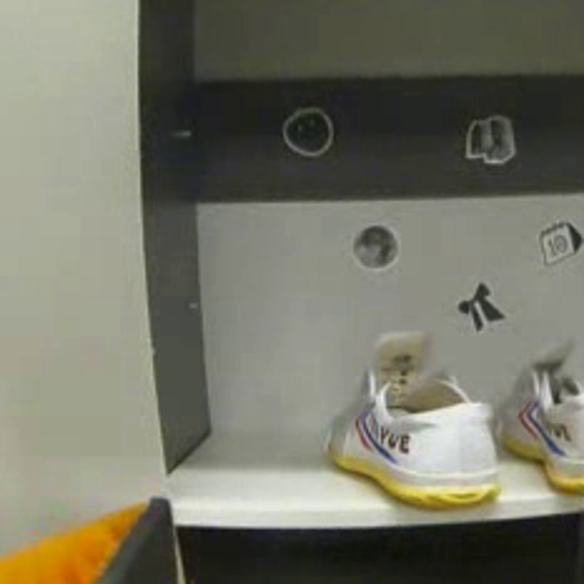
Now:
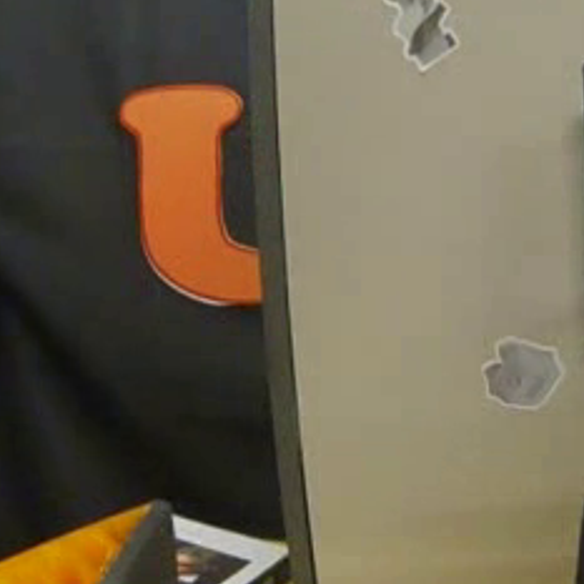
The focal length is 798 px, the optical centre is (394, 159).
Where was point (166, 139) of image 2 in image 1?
hidden
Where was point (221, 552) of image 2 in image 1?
out of view
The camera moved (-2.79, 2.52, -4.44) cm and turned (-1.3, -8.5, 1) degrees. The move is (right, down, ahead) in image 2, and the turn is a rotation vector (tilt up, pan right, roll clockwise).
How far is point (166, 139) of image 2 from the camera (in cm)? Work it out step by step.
In image 1: hidden, so can't triangulate
Depth by eye: about 94.2 cm
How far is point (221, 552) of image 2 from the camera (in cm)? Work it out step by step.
In image 1: out of view, so can't triangulate
Depth by eye: about 70.1 cm
